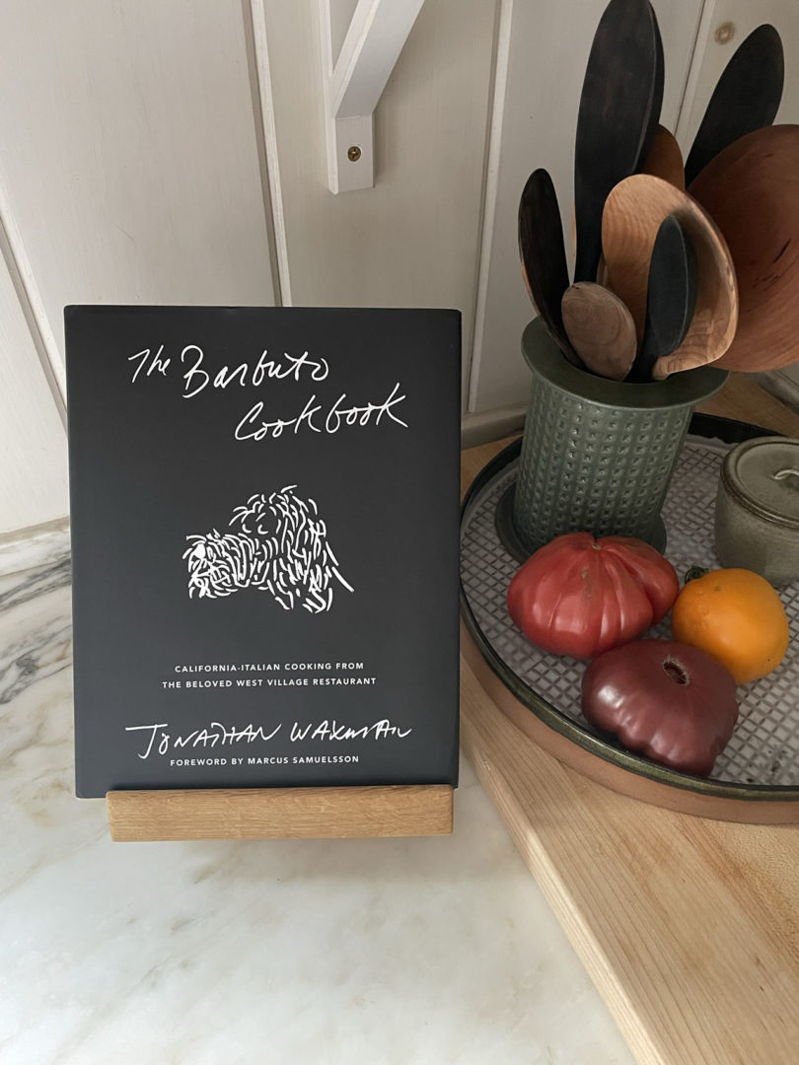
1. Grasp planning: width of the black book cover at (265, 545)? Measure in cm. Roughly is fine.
21
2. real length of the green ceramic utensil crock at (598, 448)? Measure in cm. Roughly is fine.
16
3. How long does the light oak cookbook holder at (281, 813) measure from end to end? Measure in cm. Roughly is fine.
19
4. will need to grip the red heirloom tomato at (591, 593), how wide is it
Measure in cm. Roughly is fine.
11
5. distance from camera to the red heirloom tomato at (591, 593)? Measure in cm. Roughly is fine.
71
